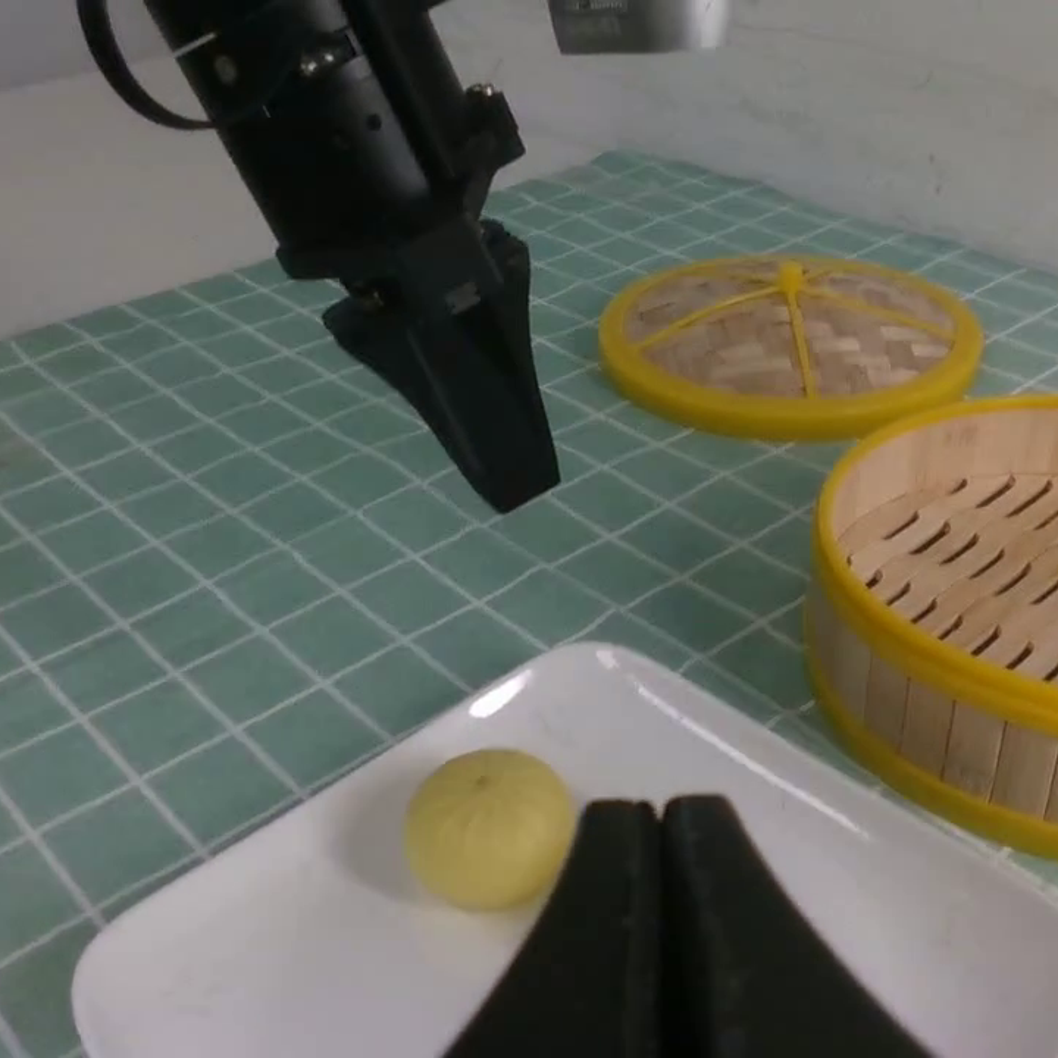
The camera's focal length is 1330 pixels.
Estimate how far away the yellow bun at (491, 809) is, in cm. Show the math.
Actual size ≈ 5.3 cm
Endpoints: (475, 912), (502, 748)
Size in pixels = √((502 - 475)² + (912 - 748)²) = 166 px
Depth = focal length · actual size / size in pixels = 1330 · 5.3 / 166 = 42.5 cm
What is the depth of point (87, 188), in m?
1.115
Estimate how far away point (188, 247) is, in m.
1.034
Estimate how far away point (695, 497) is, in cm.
69.1
